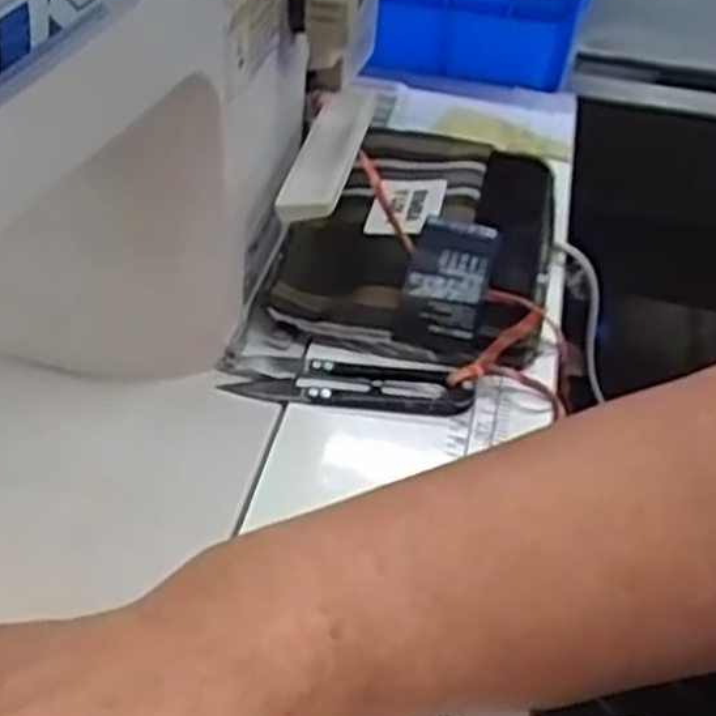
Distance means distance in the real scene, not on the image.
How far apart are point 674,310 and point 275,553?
3.891 feet

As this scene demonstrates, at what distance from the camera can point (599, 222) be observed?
43.73 inches

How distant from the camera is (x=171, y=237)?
14.49 inches

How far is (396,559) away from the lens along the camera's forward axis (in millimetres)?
264

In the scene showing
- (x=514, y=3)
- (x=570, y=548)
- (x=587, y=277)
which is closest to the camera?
(x=570, y=548)

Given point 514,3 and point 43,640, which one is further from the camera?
point 514,3

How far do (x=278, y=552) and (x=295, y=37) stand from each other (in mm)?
238

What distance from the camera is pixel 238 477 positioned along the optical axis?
1.213 feet

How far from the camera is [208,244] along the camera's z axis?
0.38 meters

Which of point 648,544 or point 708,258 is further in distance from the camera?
point 708,258

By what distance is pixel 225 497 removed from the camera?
364 millimetres

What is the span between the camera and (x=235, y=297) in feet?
1.37

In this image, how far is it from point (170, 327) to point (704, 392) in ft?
0.67

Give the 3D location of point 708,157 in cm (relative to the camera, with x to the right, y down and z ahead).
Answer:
(35.7, -20.4, 100.6)

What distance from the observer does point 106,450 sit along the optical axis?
366 mm

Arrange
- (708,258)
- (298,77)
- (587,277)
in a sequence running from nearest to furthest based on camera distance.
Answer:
(298,77) < (587,277) < (708,258)

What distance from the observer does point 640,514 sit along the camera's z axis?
293 millimetres

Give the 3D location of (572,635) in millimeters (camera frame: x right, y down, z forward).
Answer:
(61, 79, 275)

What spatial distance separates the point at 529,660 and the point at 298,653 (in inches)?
2.80

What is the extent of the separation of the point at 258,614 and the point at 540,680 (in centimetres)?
8.8

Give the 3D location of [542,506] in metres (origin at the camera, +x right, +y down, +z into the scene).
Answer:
(0.053, 0.043, 0.282)

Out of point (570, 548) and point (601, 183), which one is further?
point (601, 183)

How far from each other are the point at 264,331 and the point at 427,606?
0.655 feet
